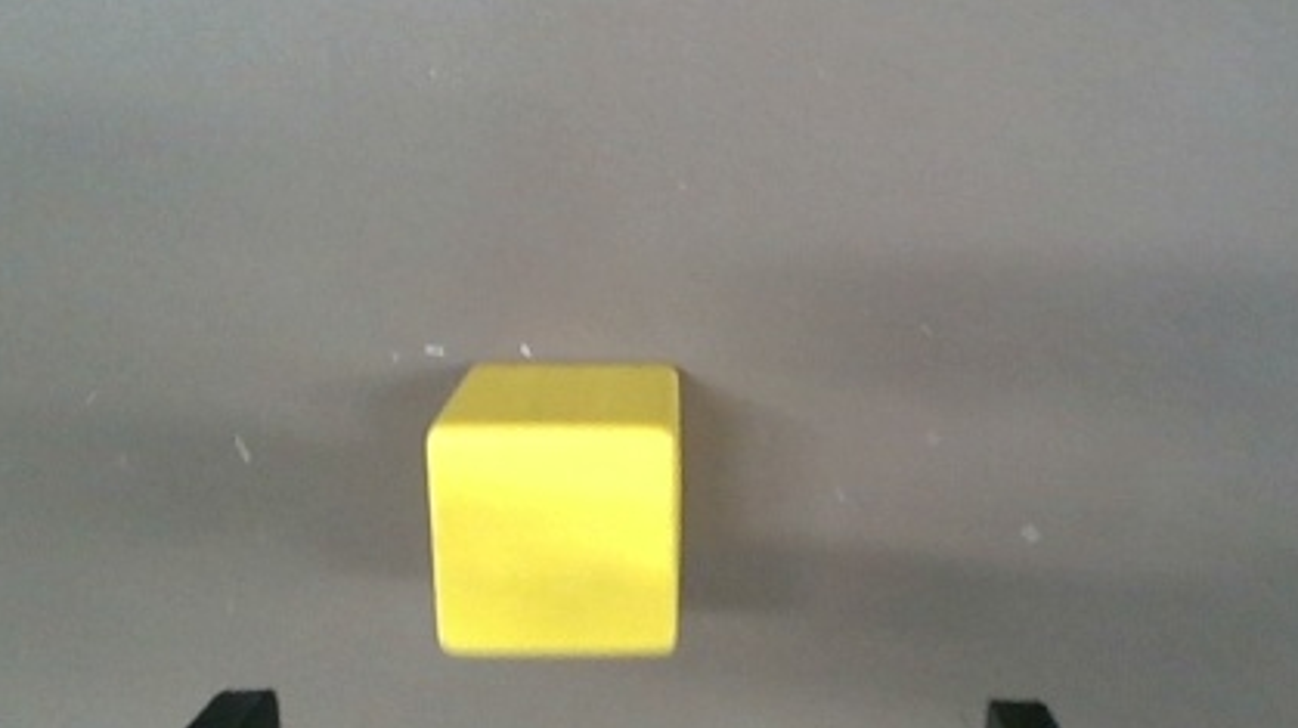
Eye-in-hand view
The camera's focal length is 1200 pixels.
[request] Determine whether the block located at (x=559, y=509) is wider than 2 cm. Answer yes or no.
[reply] yes
